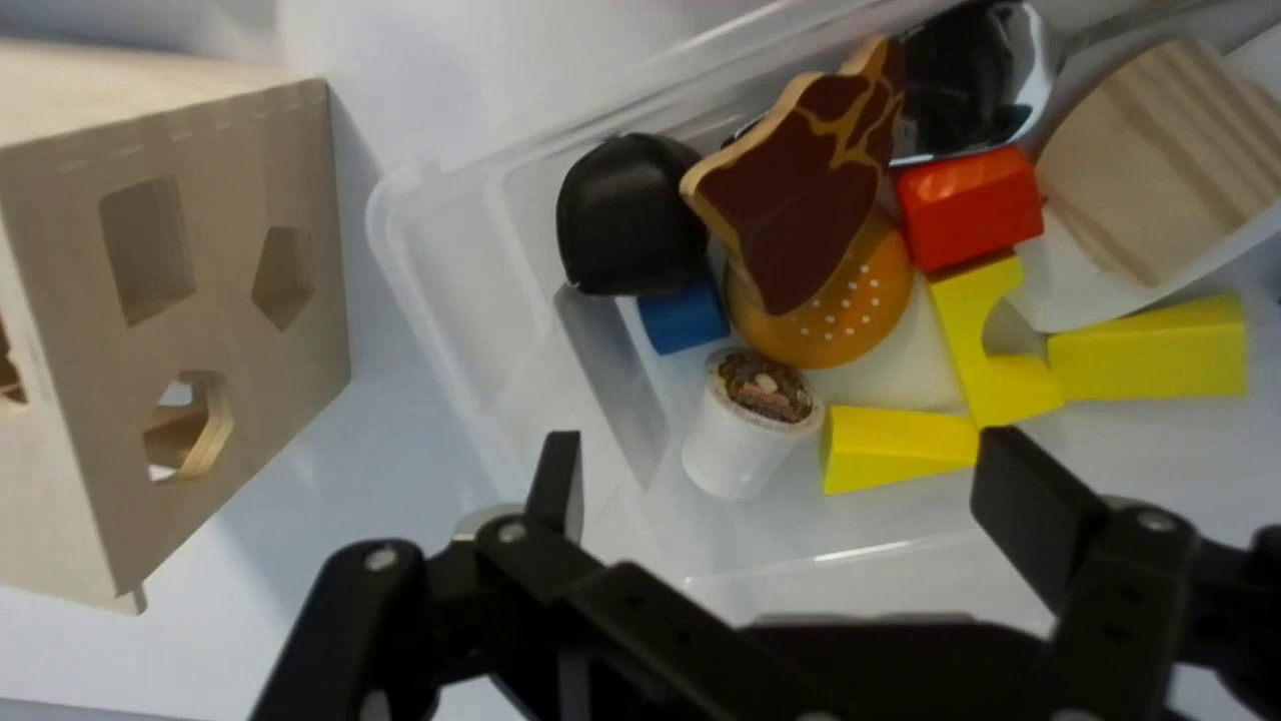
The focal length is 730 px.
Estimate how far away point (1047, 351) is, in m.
0.29
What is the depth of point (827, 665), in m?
0.09
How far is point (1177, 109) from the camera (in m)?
0.24
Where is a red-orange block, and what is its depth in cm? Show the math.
Position in the image: (970, 209)
Edge pixels: (960, 157), (981, 258)
Apparent size = √((981 - 960)² + (258 - 157)²) = 103 px
Physical size ≈ 3.5 cm
Depth = focal length × physical size / apparent size = 730 × 3.5 / 103 = 24.8 cm
